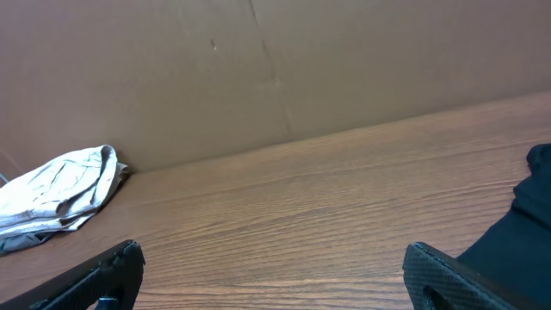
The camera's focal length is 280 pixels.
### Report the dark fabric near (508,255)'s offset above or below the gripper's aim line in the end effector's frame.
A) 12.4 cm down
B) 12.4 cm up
A)

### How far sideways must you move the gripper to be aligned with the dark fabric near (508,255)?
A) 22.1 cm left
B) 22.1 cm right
B)

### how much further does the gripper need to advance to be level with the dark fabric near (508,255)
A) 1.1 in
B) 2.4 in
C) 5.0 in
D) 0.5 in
C)

